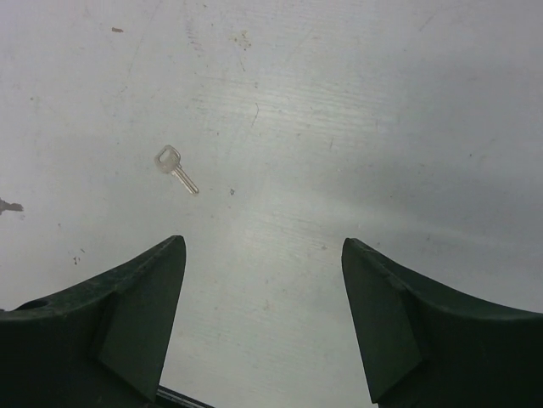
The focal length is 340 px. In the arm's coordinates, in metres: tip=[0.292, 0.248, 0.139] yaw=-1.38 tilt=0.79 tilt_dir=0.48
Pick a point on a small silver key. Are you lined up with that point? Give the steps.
Small silver key: at (170, 163)
Where the gripper would land if lowered vertically: (311, 206)
Gap right in the picture ≈ -0.133 m
Gap up in the picture ≈ 0.035 m
Picture right, in the arm's axes = (cos(yaw), sin(yaw)) = (cos(-1.38), sin(-1.38)) = (0.190, -0.982)
Picture up, in the arm's axes = (-sin(yaw), cos(yaw)) = (0.982, 0.190)
Move = gap right × picture right + gap up × picture up = -0.133 × (0.190, -0.982) + 0.035 × (0.982, 0.190) = (0.009, 0.137) m
Target = tip + move = (0.292, 0.248) + (0.009, 0.137) = (0.301, 0.385) m
Length of the move = √(0.009² + 0.137²) = 0.137 m
Lined up (within 0.02 m)? 0.137 ≥ 0.02, so no
